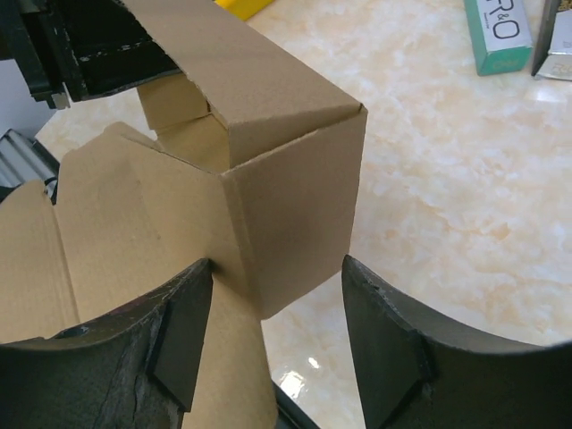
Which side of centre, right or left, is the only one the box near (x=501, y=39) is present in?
right
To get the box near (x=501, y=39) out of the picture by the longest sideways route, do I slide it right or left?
left
